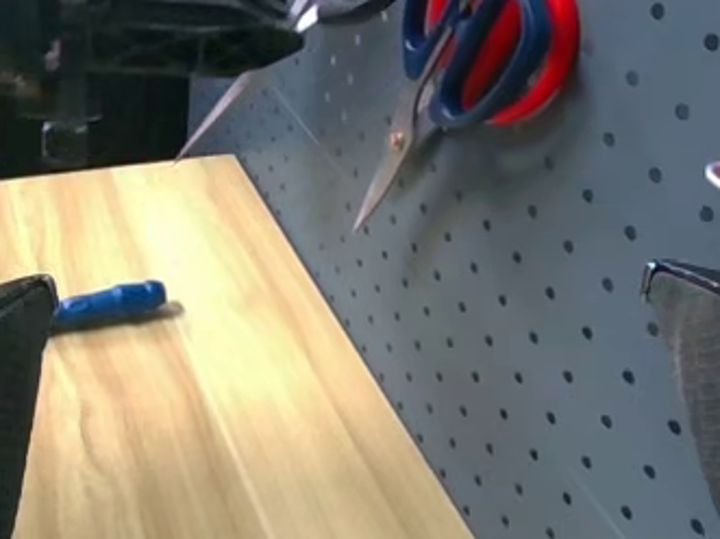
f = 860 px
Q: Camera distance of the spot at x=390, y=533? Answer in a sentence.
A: The spot at x=390, y=533 lies at roughly 43.1 cm from the camera.
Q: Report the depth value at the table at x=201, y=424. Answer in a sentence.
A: In camera coordinates, the table at x=201, y=424 has a depth of 46.5 cm.
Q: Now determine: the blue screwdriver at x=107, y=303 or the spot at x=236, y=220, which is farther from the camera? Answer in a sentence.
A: From the camera's viewpoint, the farther of the blue screwdriver at x=107, y=303 and the spot at x=236, y=220 is the spot at x=236, y=220.
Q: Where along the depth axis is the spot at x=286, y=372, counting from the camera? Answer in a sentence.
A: From the lens, the spot at x=286, y=372 is about 50.6 cm away.
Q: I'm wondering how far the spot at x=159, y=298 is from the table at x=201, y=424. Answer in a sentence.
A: The distance of the table at x=201, y=424 from the spot at x=159, y=298 is about 10.0 cm.
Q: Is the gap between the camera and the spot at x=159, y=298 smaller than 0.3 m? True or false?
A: False
